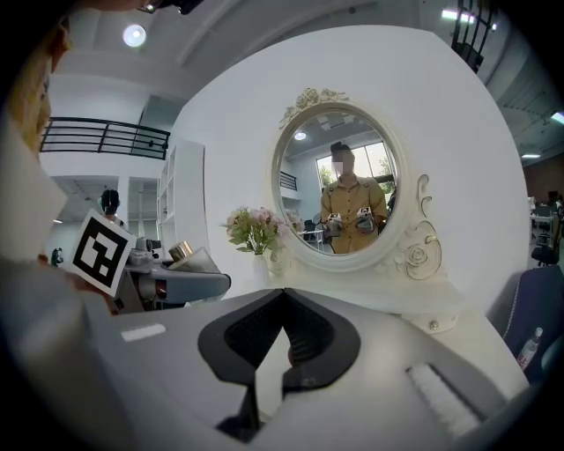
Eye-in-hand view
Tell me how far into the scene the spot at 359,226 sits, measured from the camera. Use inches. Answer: 15.7 in
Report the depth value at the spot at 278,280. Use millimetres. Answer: 542 mm
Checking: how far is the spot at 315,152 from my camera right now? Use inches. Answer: 18.3 in
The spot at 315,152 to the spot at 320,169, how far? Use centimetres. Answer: 7.3 cm
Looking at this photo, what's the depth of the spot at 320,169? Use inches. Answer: 18.1 in
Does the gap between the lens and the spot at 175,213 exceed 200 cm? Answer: nope
